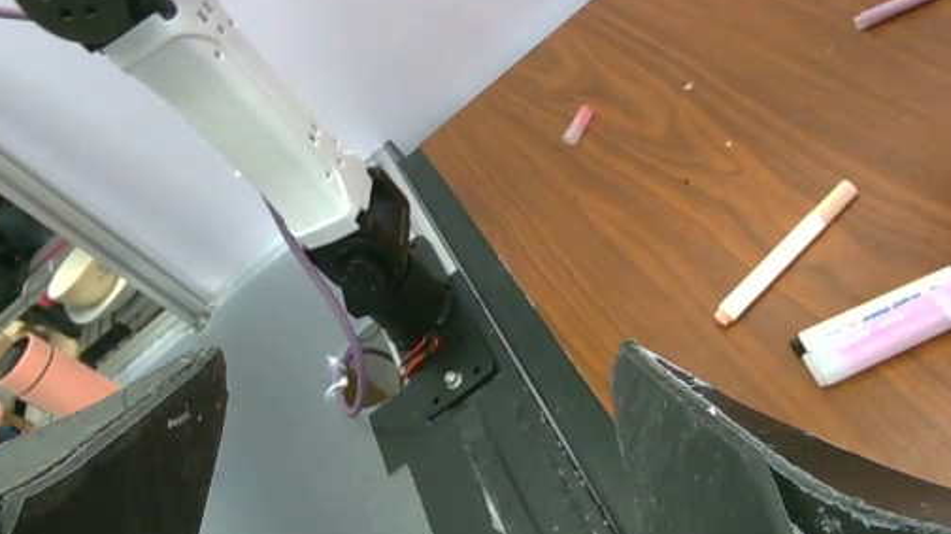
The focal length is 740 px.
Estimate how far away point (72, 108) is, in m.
0.738
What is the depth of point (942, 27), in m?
0.506
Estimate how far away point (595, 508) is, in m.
0.456
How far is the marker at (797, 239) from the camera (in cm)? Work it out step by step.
True size ~ 12.3 cm
Edge pixels: (718, 322), (852, 184)
Size in pixels = sqrt((852 - 718)**2 + (322 - 184)**2) = 192 px
Distance = focal length * true size / size in pixels = 740 * 12.3 / 192 = 47.4 cm
